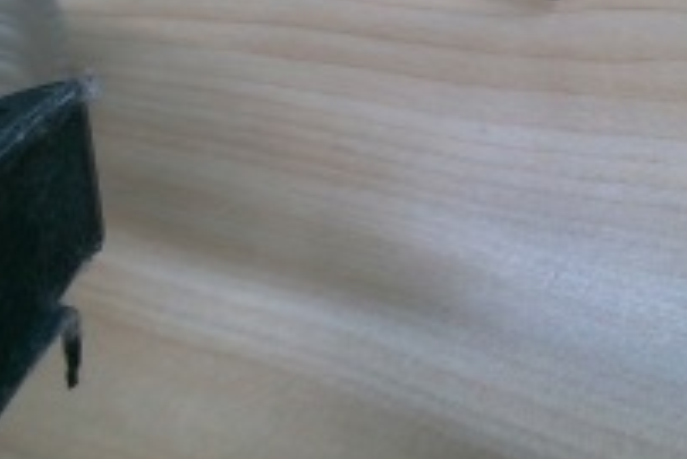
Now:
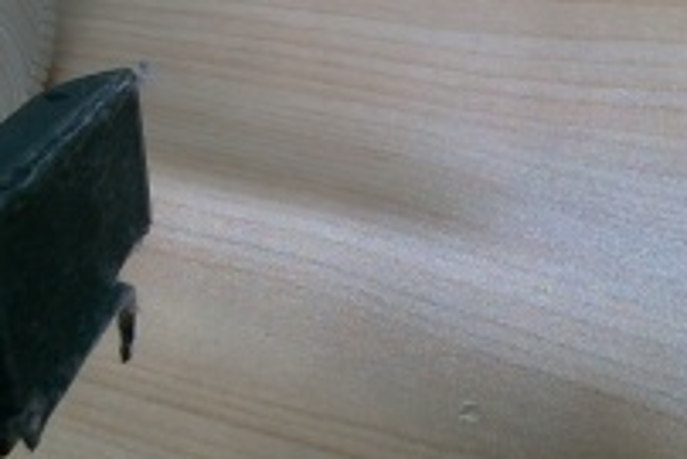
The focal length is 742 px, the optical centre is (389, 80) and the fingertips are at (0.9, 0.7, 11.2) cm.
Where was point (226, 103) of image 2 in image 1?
[233, 185]
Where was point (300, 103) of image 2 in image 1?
[307, 188]
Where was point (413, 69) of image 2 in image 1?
[419, 157]
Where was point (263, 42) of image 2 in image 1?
[271, 122]
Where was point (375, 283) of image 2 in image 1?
[379, 378]
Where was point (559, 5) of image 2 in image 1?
[562, 96]
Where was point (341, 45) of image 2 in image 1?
[349, 129]
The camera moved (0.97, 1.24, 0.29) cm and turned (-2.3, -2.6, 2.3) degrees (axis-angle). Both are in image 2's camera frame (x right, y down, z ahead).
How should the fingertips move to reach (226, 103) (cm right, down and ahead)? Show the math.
Same point in image 1: (233, 185)
Lens distortion: small
With the camera's turn undone = (233, 185) rotated by (2.3, 2.6, -2.3) degrees = (272, 159)
Shift in y = 159 - 103 = 56 px
Pixels from centre = 159 - 80 = 79 px
Depth = (focal length * move down - pixels from centre * move ahead) / shift = (742 * 1.24 - 79 * 0.29) / 56 = (920.08 - 22.91) / 56 = 897.17 / 56 = 16.0 cm
Right of the camera = (x - centre x) * depth / focal length = (226 - 389) * 16.0 / 742 = -3.5 cm
Down from the camera = (y - centre y) * depth / focal length = (103 - 80) * 16.0 / 742 = 0.5 cm
Offset = (right, down, depth) - fingertips = (-3.5, 0.5, 16.0) - (0.9, 0.7, 11.2) = (-4.4, -0.2, 4.8) cm
Would closing now pinch that exact spot? no
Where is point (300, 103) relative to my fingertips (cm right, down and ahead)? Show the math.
Same point in image 1: (307, 188)
Lens distortion: small
With the camera's turn undone = (307, 188) rotated by (2.3, 2.6, -2.3) degrees = (345, 160)
Shift in y = 160 - 103 = 57 px
Pixels from centre = 160 - 80 = 80 px
Depth = (focal length * move down - pixels from centre * move ahead) / shift = (742 * 1.24 - 80 * 0.29) / 57 = (920.08 - 23.2) / 57 = 896.88 / 57 = 15.7 cm
Right of the camera = (x - centre x) * depth / focal length = (300 - 389) * 15.7 / 742 = -1.9 cm
Down from the camera = (y - centre y) * depth / focal length = (103 - 80) * 15.7 / 742 = 0.5 cm
Offset = (right, down, depth) - fingertips = (-1.9, 0.5, 15.7) - (0.9, 0.7, 11.2) = (-2.8, -0.2, 4.5) cm
Would closing now pinch that exact spot? no
